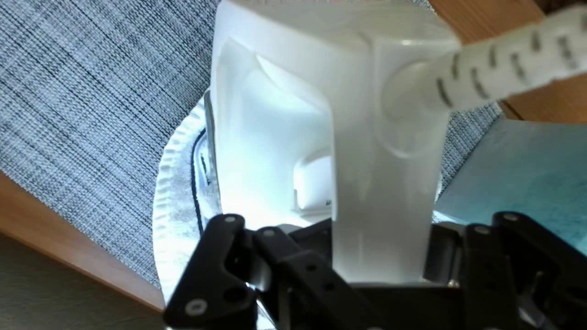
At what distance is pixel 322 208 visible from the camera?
18.6cm

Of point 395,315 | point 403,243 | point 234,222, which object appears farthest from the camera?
point 234,222

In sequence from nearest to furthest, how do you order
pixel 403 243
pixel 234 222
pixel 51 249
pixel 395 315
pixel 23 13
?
pixel 395 315 < pixel 403 243 < pixel 234 222 < pixel 23 13 < pixel 51 249

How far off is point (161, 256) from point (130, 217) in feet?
0.14

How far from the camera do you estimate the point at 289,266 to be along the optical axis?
0.10m

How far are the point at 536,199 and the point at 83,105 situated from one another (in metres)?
0.34

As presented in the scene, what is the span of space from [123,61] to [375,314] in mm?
257

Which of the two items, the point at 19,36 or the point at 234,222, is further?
the point at 19,36

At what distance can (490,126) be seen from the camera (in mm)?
316

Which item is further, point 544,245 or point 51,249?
point 51,249

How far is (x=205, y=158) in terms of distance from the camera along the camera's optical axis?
0.26 meters

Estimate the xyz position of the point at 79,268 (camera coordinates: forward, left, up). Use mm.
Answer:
(277, 179, -83)

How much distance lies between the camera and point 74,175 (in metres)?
0.26

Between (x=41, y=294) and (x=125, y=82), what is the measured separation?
18.8 centimetres

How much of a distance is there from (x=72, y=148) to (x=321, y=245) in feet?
0.75

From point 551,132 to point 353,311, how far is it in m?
0.26

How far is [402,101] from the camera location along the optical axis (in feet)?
0.33

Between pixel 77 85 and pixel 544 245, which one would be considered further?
pixel 77 85

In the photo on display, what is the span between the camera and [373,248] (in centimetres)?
10.3

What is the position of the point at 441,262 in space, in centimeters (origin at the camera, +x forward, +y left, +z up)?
(9.6, -4.1, -2.7)

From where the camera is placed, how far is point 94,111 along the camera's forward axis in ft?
0.84

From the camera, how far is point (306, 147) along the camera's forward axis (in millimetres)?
183

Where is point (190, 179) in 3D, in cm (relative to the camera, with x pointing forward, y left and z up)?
(26.3, 8.3, -1.0)
